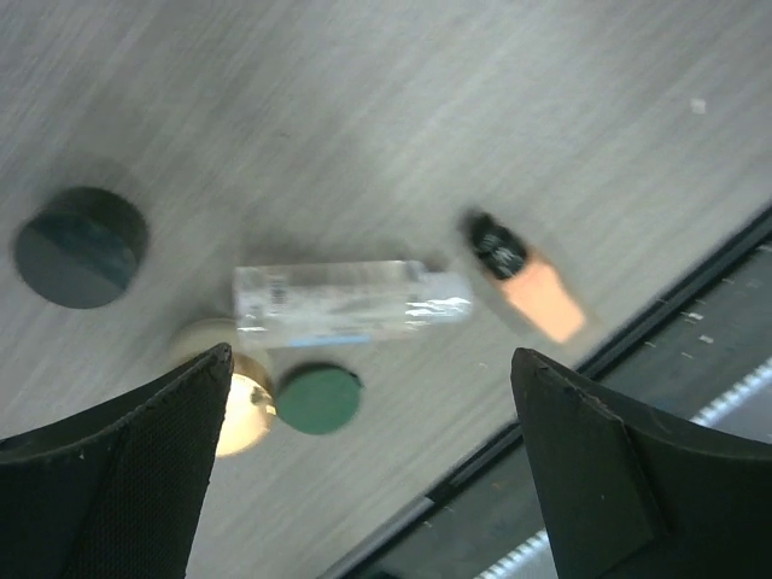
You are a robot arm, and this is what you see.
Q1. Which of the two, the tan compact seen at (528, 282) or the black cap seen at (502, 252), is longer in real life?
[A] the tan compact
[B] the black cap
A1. [A] the tan compact

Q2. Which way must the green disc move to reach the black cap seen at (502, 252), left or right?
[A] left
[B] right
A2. [B] right

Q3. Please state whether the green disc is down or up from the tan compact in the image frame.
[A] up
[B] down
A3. [B] down

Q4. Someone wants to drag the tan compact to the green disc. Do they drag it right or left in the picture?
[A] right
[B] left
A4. [B] left

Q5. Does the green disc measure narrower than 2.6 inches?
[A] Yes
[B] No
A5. [A] Yes

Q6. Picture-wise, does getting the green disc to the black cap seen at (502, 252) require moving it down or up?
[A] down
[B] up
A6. [B] up

